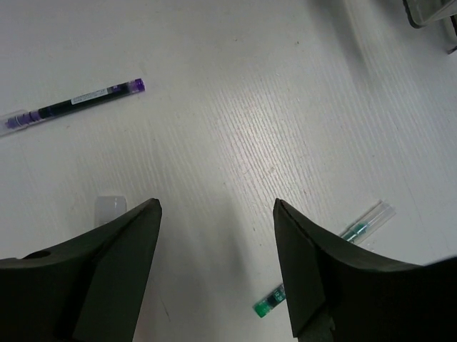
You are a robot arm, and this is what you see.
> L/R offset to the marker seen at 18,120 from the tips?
Left 16 cm
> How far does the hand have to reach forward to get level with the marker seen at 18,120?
9 cm
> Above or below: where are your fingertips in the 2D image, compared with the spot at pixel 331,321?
Above
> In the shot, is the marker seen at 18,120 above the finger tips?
Yes
